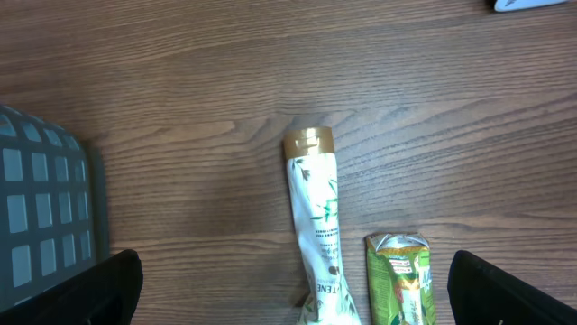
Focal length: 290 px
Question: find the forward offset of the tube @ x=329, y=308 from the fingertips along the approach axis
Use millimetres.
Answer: 98

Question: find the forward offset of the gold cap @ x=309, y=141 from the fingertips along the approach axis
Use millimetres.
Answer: 179

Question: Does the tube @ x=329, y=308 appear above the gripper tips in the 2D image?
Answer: no

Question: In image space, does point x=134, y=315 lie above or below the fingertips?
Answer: below

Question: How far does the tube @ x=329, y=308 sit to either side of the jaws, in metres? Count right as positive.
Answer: +0.035

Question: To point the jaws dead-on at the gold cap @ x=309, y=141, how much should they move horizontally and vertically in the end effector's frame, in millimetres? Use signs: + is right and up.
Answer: (+19, -27)

